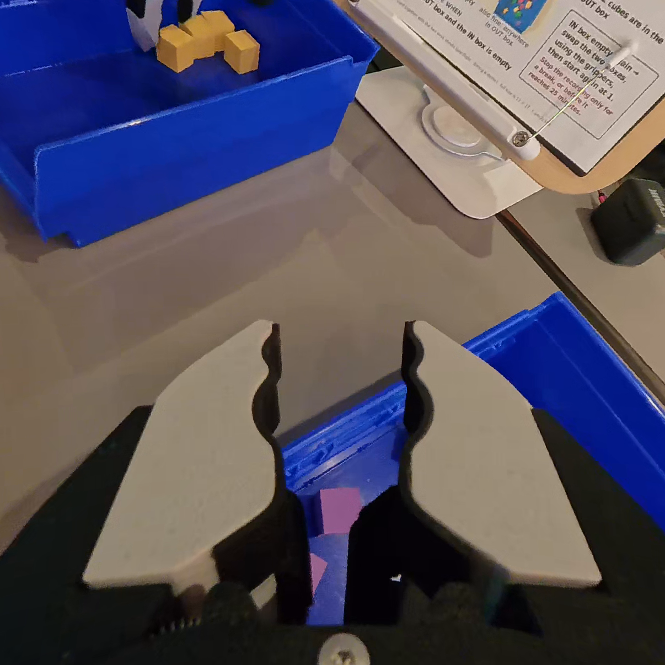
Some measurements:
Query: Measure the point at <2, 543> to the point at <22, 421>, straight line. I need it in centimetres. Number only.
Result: 7.0
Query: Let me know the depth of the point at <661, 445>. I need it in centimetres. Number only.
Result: 27.5
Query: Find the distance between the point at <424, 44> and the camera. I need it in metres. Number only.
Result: 0.392
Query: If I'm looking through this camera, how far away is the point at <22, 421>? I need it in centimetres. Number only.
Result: 27.4
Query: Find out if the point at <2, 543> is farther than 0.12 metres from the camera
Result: yes
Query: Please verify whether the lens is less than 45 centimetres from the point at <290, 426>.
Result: yes
